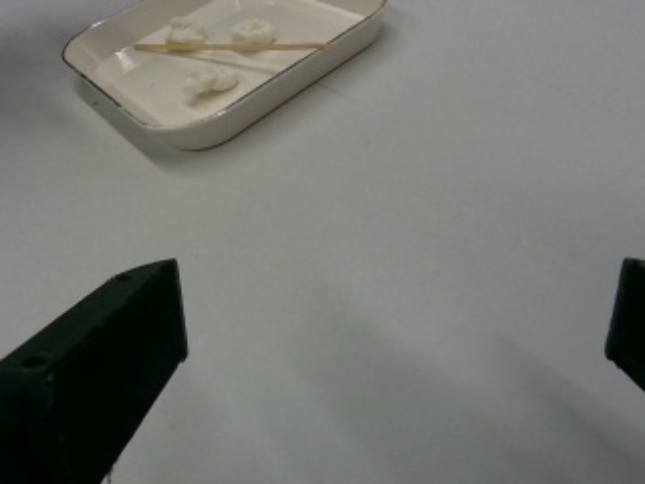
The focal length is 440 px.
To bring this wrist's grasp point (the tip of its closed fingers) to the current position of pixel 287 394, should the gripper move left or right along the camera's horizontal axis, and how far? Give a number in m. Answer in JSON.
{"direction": "left", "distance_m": 0.027}

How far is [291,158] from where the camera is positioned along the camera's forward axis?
191 millimetres

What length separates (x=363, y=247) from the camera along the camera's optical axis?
0.153 m

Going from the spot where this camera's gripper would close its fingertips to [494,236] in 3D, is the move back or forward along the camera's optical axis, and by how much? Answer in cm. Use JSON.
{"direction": "forward", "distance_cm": 3.3}

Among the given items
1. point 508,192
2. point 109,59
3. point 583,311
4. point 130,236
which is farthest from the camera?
point 109,59

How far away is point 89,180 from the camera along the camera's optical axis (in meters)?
0.209

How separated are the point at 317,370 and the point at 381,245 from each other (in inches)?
1.92

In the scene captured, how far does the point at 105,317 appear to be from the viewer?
0.069 m

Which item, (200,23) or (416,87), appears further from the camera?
(200,23)

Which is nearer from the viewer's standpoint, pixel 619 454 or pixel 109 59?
pixel 619 454

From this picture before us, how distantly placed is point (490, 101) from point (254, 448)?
165mm

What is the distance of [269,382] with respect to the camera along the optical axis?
5.10 inches

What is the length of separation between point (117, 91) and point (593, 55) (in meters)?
0.248

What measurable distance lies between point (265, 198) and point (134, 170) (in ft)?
0.235

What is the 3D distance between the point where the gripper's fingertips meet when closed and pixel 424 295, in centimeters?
3.1

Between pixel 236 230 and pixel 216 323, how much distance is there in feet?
0.129

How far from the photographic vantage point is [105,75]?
26.8 cm

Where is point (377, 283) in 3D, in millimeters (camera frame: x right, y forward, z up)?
(18, 143, -14)

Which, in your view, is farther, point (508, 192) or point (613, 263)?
point (508, 192)

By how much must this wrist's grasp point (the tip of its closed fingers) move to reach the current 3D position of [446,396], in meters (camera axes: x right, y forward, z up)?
(0.016, 0.004, -0.035)

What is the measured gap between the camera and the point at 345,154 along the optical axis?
0.609 feet

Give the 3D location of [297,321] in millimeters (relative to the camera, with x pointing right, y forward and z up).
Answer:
(-8, 140, -25)

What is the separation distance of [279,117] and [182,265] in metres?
0.088

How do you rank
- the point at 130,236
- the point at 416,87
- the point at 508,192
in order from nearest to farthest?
1. the point at 508,192
2. the point at 130,236
3. the point at 416,87

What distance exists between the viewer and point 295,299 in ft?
0.478

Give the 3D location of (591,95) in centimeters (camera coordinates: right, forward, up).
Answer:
(11.5, 17.8, 6.3)

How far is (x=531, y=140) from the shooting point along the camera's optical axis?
0.169m
